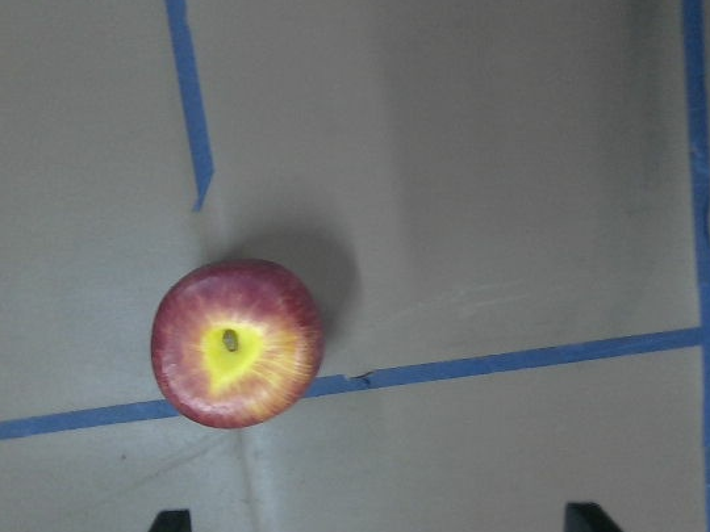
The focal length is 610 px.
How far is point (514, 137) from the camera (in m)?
0.293
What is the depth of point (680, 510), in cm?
32.7
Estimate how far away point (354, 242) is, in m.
0.302
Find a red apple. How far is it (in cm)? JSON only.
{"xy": [237, 338], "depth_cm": 25.1}
